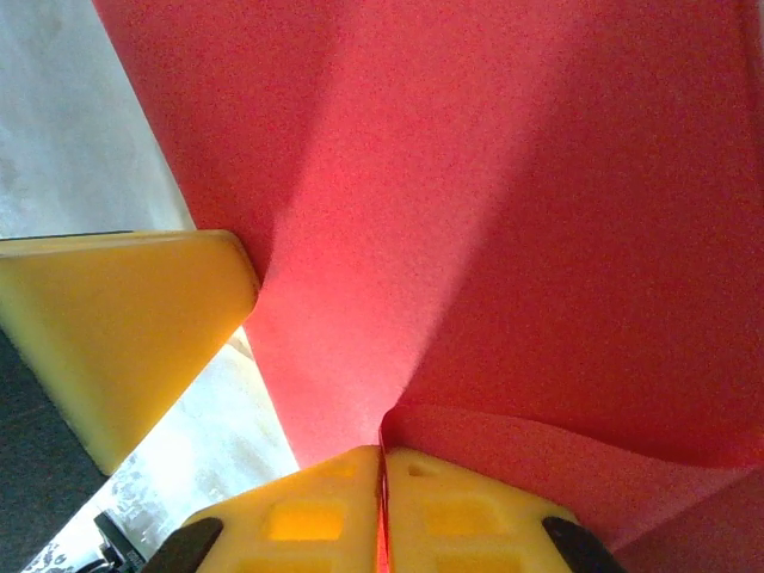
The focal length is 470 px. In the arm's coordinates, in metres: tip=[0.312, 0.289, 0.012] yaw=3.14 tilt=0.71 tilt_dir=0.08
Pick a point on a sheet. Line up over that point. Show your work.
Sheet: at (515, 203)
Going straight down, the gripper lands at: (388, 466)
Error right in the image ≈ 0.019 m
Error up in the image ≈ 0.058 m
Image right, in the arm's axes = (cos(yaw), sin(yaw)) = (cos(3.14), sin(3.14)) = (-1.000, 0.002)
Image up, in the arm's axes = (-sin(yaw), cos(yaw)) = (-0.002, -1.000)
Move = error right × image right + error up × image up = 0.019 × (-1.000, 0.002) + 0.058 × (-0.002, -1.000) = (-0.019, -0.058) m
Goal = tip + move = (0.312, 0.289) + (-0.019, -0.058) = (0.293, 0.231) m
Length of the move = √((-0.019)² + (-0.058)²) = 0.061 m
Already lined up (within 0.02 m)? 0.061 ≥ 0.02, so no
